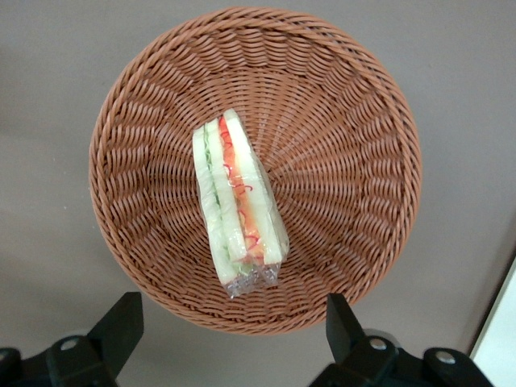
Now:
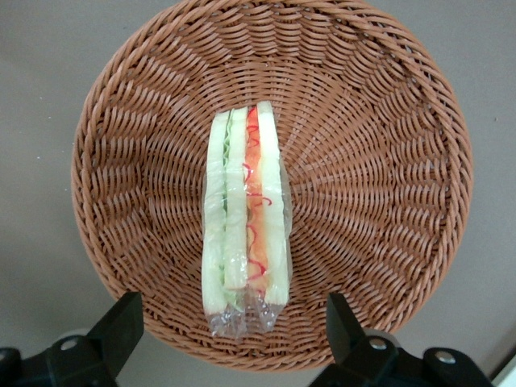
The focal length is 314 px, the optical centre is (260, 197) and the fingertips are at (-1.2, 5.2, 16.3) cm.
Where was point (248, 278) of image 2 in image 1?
[246, 249]
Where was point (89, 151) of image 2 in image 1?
[101, 163]
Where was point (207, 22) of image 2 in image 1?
[186, 48]
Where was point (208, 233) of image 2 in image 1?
[209, 225]
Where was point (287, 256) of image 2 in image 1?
[276, 226]
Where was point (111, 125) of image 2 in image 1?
[118, 140]
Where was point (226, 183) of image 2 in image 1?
[214, 183]
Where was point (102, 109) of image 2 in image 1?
[110, 127]
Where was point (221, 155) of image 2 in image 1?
[205, 162]
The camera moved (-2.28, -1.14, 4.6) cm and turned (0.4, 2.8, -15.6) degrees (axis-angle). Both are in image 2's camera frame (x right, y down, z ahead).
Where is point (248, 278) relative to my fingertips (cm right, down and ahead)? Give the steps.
In image 1: (246, 249)
Lens distortion: small
Without the rotation = (246, 249) rotated by (-0.4, -2.8, 15.6) degrees = (217, 244)
Disparity in y = 244 - 278 = -34 px
Pixels from centre = 244 - 197 = 47 px
Depth = (focal length * move down - pixels from centre * move ahead) / disparity = (314 * (-1.14) - 47 * 4.6) / (-34) = (-357.96 - 216.2) / (-34) = -574.16 / (-34) = 16.9 cm
Right of the camera = (x - centre x) * depth / focal length = (248 - 260) * 16.9 / 314 = -0.6 cm
Down from the camera = (y - centre y) * depth / focal length = (278 - 197) * 16.9 / 314 = 4.4 cm
From the fingertips = (right, down, depth) - fingertips = (-0.6, 4.4, 16.9) - (-1.2, 5.2, 16.3) = (0.6, -0.8, 0.6) cm
Between the fingers? maybe
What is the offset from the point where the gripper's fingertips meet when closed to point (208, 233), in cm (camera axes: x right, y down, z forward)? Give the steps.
In image 1: (209, 225)
Lens distortion: small
Without the rotation = (209, 225) rotated by (-0.4, -2.8, 15.6) degrees = (187, 210)
Disparity in y = 210 - 233 = -23 px
Pixels from centre = 210 - 197 = 13 px
Depth = (focal length * move down - pixels from centre * move ahead) / disparity = (314 * (-1.14) - 13 * 4.6) / (-23) = (-357.96 - 59.8) / (-23) = -417.76 / (-23) = 18.2 cm
Right of the camera = (x - centre x) * depth / focal length = (208 - 260) * 18.2 / 314 = -3.0 cm
Down from the camera = (y - centre y) * depth / focal length = (233 - 197) * 18.2 / 314 = 2.1 cm
From the fingertips = (right, down, depth) - fingertips = (-3.0, 2.1, 18.2) - (-1.2, 5.2, 16.3) = (-1.8, -3.1, 1.9) cm
Between the fingers? no
